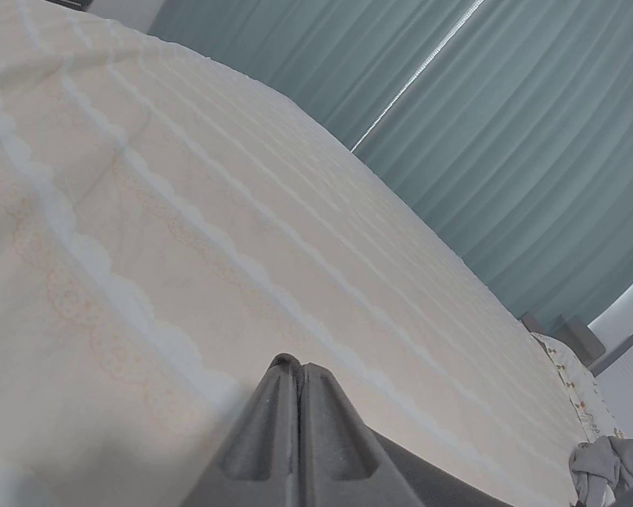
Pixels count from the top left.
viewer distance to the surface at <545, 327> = 1413 mm
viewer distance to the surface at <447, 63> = 1066 mm
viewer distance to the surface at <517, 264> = 1299 mm
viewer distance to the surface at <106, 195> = 129 mm
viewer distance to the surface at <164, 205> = 158 mm
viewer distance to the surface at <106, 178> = 135 mm
